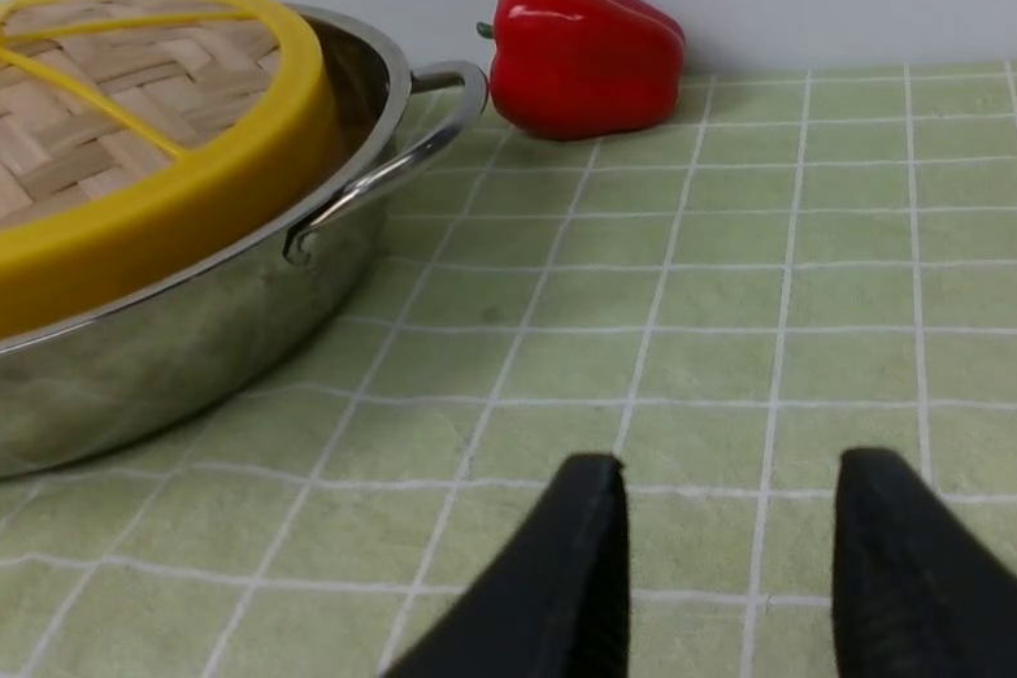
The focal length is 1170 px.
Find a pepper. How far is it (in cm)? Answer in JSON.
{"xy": [590, 46], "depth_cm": 45.7}
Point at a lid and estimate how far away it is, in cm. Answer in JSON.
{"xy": [87, 127], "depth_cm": 34.1}
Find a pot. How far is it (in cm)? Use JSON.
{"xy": [1, 409], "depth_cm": 29.3}
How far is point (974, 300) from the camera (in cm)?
35.8
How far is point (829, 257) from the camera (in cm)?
38.7
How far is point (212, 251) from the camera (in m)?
0.324
